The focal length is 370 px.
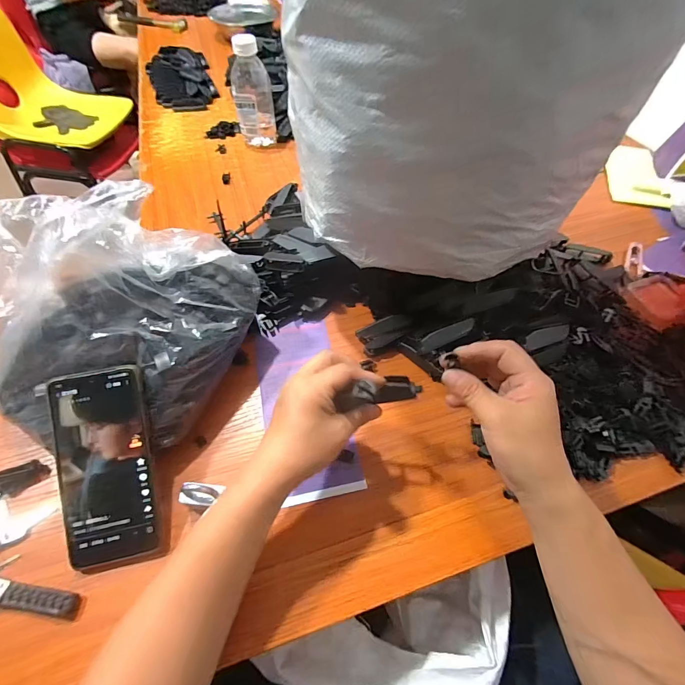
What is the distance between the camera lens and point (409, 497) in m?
0.364

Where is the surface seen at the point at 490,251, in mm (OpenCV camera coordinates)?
(154, -95, 381)

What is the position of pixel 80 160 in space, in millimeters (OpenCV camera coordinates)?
(-845, -588, 1181)

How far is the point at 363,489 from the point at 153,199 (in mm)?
587

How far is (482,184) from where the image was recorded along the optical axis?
1.023 ft

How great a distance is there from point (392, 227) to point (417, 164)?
0.065 m

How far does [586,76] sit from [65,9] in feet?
6.443

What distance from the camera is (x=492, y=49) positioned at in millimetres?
238

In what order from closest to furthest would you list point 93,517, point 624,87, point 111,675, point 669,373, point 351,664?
point 111,675 < point 624,87 < point 93,517 < point 351,664 < point 669,373

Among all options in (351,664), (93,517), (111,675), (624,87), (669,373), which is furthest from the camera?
(669,373)

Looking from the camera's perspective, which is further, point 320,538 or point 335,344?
point 335,344

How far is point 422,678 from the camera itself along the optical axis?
35.9cm

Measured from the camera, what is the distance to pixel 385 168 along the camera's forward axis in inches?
12.48

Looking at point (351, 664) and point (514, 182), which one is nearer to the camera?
point (514, 182)

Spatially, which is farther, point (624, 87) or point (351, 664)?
point (351, 664)

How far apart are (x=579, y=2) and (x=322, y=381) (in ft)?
0.953

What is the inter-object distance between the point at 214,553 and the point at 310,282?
0.327 meters

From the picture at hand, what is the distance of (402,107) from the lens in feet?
0.917

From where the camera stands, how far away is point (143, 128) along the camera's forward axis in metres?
0.786

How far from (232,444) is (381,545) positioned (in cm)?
18.2

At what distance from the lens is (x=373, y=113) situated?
287 millimetres

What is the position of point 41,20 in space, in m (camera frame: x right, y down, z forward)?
(-1.114, -1.191, 1.352)

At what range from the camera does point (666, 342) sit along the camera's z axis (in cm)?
46.5
